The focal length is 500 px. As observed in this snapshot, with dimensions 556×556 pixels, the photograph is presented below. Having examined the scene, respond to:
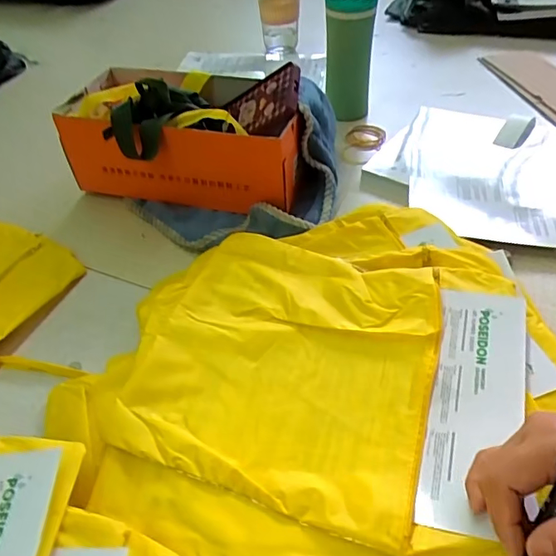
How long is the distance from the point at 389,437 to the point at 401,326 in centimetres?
10.2

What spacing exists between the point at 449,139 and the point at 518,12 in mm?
486

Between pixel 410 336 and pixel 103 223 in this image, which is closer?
pixel 410 336

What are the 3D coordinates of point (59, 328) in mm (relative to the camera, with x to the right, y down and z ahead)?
(-231, 53, 525)

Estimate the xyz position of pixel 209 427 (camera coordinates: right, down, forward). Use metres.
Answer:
(-0.056, 0.121, 0.403)

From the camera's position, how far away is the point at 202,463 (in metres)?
0.38

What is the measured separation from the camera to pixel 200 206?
64.9 cm

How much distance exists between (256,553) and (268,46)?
0.93 m

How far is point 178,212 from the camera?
62.6 cm

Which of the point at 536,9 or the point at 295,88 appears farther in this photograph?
the point at 536,9

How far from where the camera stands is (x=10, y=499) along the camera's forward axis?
13.35 inches

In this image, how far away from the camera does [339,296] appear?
477 millimetres

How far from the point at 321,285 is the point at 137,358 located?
0.19 meters

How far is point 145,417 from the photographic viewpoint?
0.41 metres

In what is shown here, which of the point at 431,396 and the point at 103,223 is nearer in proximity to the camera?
the point at 431,396

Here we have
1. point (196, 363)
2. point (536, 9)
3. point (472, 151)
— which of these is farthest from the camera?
point (536, 9)

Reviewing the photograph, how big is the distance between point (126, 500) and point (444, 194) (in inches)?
19.15

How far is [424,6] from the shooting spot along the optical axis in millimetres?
1090

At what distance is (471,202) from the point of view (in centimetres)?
61.4

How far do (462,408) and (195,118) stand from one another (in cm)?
42.5

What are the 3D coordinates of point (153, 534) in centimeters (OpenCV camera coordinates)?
(-8.9, 18.3, 35.6)

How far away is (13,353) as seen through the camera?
1.636 feet

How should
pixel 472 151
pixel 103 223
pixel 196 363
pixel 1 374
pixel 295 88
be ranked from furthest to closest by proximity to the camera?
pixel 472 151 → pixel 103 223 → pixel 295 88 → pixel 1 374 → pixel 196 363
